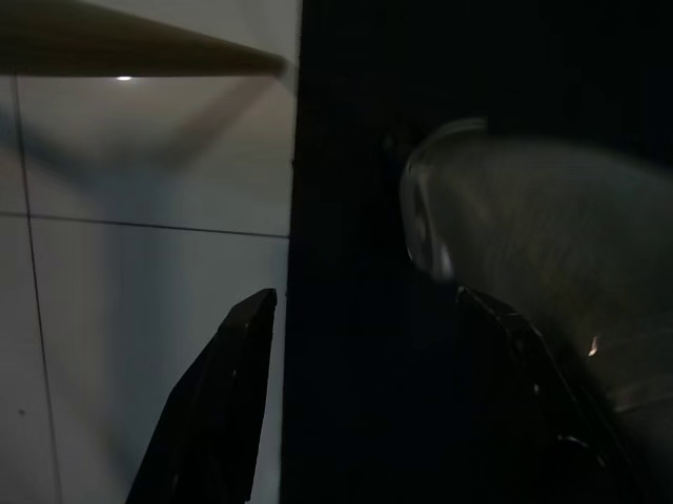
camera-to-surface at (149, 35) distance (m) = 0.289
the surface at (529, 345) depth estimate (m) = 0.077
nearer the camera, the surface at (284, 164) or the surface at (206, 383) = surface at (206, 383)
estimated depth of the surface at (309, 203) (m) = 0.576
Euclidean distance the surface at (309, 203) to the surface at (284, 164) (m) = 0.063
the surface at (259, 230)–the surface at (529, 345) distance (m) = 0.548
